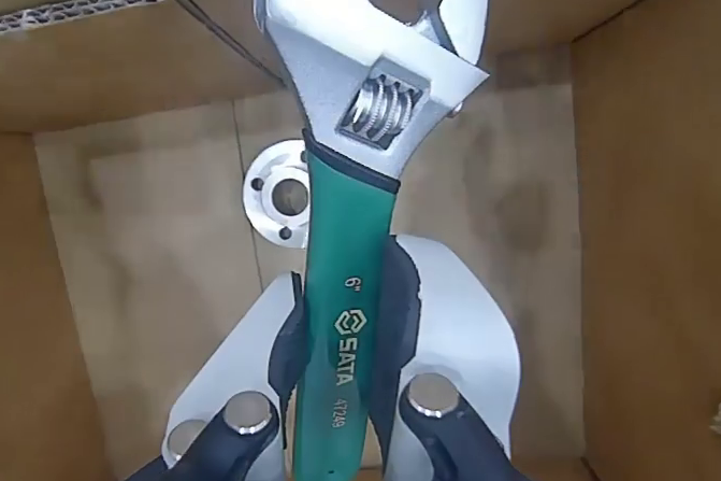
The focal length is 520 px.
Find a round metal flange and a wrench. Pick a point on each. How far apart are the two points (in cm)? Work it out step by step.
Round metal flange: at (276, 196), depth ≈ 27.1 cm
Wrench: at (377, 82), depth ≈ 8.7 cm
Difference in the image plane ≈ 4.5 cm
Depth difference = 27.1 - 8.7 = 18.4 cm
Total distance = sqrt(difference in the image plane^2 + depth difference^2) = sqrt(4.5^2 + 18.4^2) = 18.9 cm
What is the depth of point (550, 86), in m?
0.255
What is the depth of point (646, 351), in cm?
21.0
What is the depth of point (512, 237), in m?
0.272
